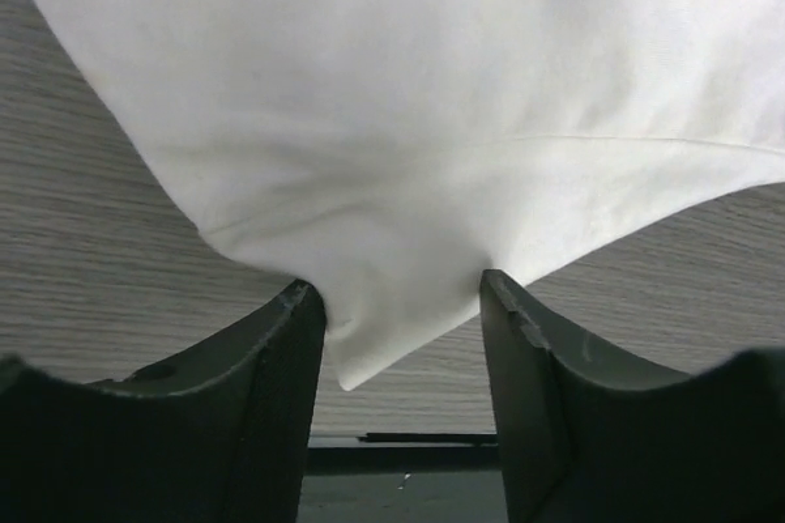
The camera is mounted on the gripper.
How far are the gripper fingertips from the cloth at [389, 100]?
[A] 0.028 metres
[B] 0.053 metres
[C] 0.014 metres
[D] 0.102 metres
Answer: [B] 0.053 metres
